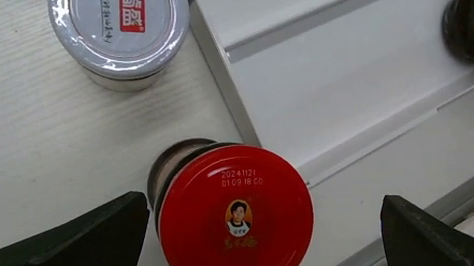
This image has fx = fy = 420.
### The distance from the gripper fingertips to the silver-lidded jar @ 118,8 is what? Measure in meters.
Around 0.113m.

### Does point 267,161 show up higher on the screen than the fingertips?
Yes.

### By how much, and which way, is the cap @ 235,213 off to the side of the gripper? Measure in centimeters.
Left by 1.1cm.

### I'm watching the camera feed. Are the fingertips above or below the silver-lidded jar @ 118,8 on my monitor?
Below.

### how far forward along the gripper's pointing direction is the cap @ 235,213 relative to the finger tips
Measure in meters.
Around 0.008m.

